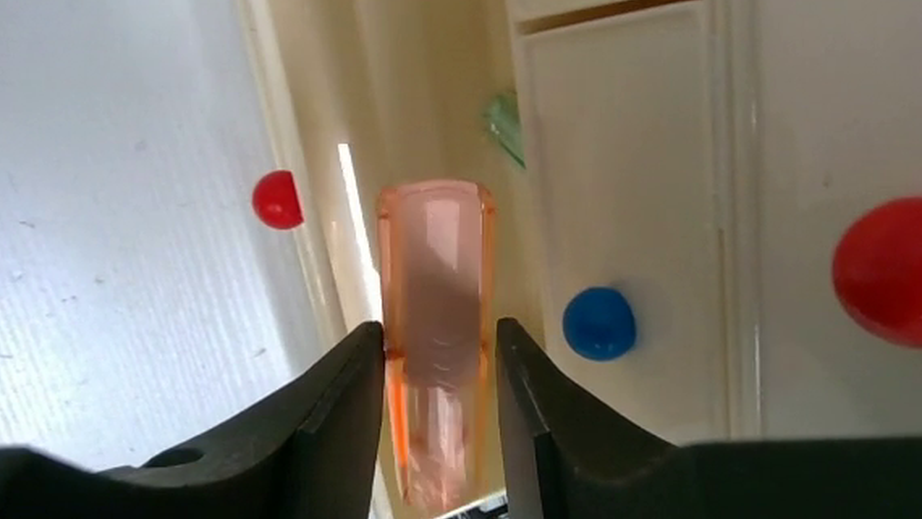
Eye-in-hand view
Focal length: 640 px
Suppose a sound pulse were emitted from the camera. Which would it hit later, the red knob seen at x=906, y=256 or the blue knob seen at x=597, y=316?
the blue knob

Scanning the photo from the right edge inward, does the blue knob seen at x=597, y=316 show up earlier than the red knob seen at x=906, y=256?
no

Using a camera frame where z increases straight out from the lens, is the z value of the blue knob seen at x=597, y=316 larger than that of the red knob seen at x=906, y=256?
yes

If a robot mixed up left and right and fetched what it thought was the left one of the red knob seen at x=906, y=256 and the blue knob seen at x=597, y=316 in this image, which would it bring, the red knob seen at x=906, y=256 or the blue knob seen at x=597, y=316?
the red knob

